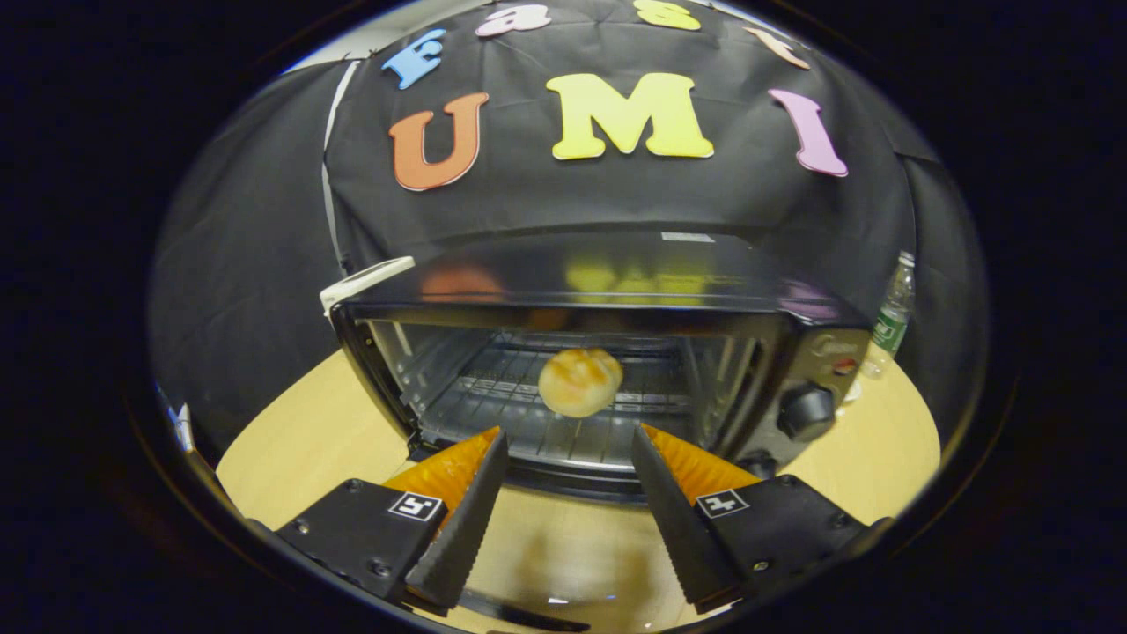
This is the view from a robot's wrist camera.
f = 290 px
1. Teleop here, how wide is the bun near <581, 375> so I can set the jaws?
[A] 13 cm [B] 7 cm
B
